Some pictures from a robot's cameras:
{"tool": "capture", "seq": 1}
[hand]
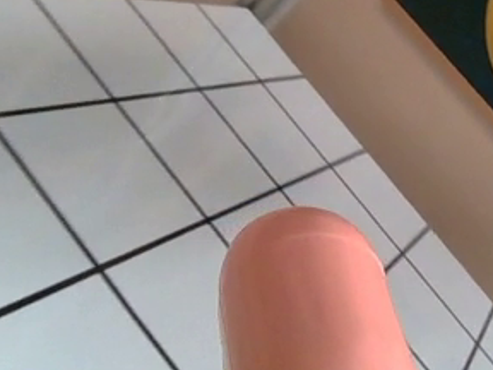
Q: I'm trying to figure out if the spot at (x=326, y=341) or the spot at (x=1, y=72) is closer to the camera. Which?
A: spot at (x=326, y=341)
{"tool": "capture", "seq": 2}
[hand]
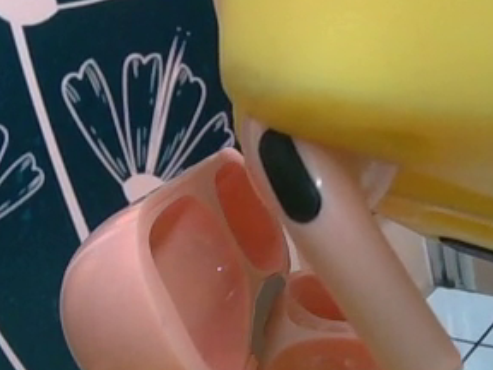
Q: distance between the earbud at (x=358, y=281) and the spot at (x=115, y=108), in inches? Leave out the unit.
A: 18.9
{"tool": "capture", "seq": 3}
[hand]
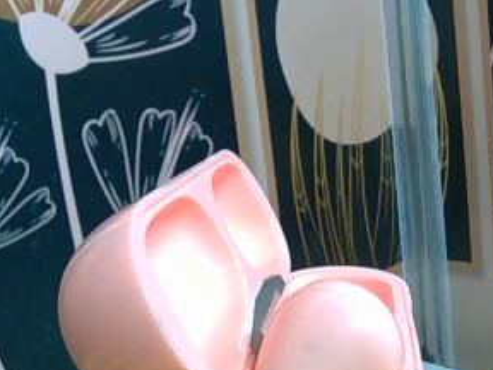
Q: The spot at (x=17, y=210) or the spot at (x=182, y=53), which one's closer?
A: spot at (x=17, y=210)
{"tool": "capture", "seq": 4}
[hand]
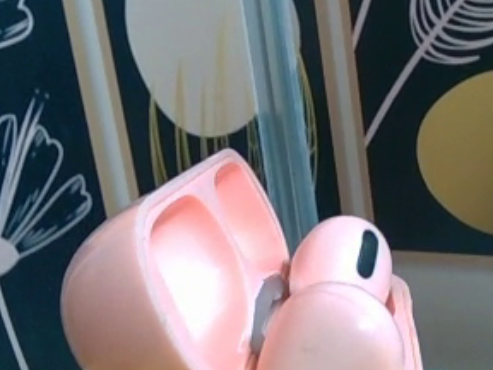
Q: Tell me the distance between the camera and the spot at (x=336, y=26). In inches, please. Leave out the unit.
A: 29.9
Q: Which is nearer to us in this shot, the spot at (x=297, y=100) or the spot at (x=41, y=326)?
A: spot at (x=41, y=326)
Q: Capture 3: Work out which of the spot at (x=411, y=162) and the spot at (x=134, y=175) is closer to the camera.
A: spot at (x=134, y=175)
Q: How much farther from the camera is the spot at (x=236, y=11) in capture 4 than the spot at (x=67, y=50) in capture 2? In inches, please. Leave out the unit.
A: 11.4
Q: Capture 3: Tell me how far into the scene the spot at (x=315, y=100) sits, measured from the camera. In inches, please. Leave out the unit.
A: 28.3
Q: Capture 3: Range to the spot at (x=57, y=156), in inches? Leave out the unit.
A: 20.6
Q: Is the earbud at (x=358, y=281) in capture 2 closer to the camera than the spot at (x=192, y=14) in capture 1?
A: Yes
